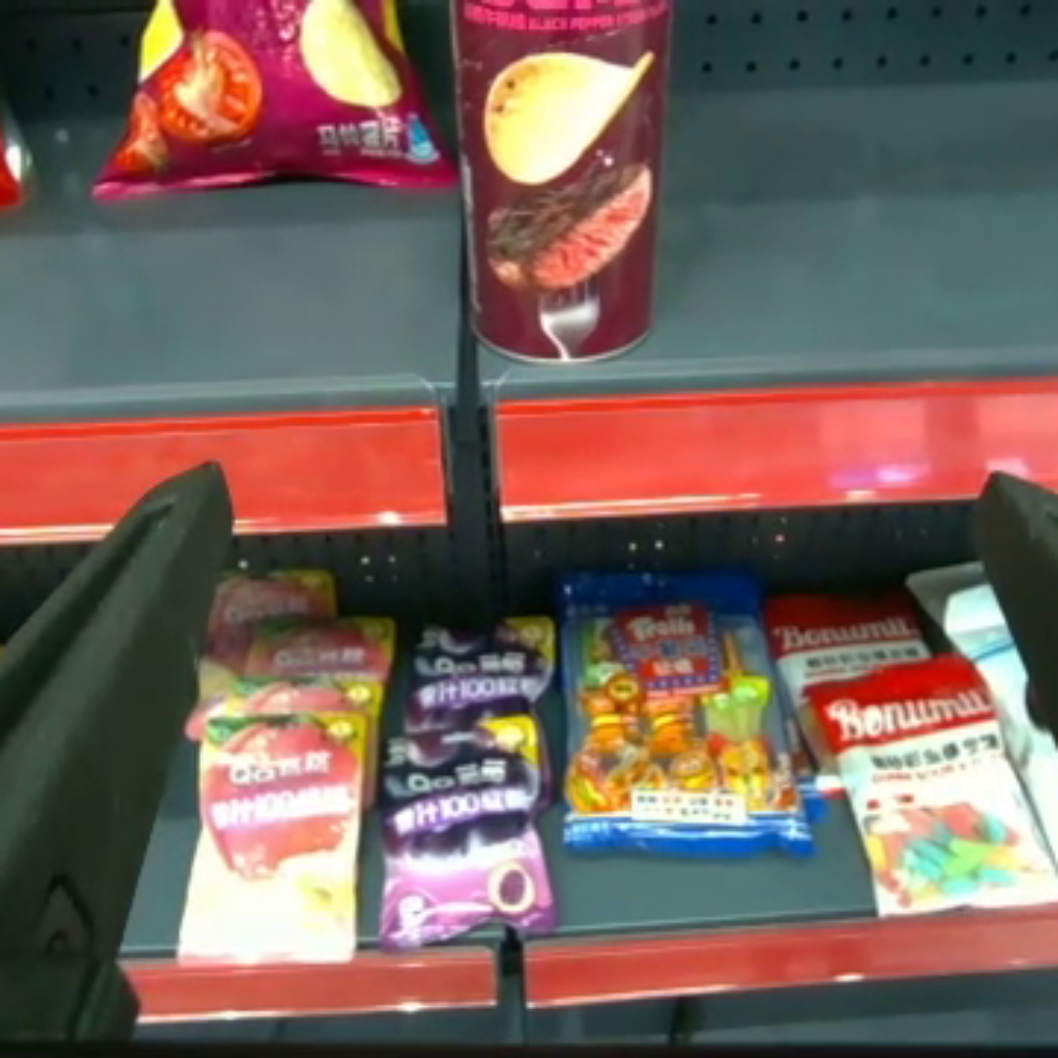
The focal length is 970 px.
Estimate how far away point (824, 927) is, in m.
0.608
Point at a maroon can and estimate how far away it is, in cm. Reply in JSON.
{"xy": [562, 177], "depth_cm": 28.8}
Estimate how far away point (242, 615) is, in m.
0.765
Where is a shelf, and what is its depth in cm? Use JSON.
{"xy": [186, 324], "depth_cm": 35.3}
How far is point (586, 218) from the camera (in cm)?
29.8
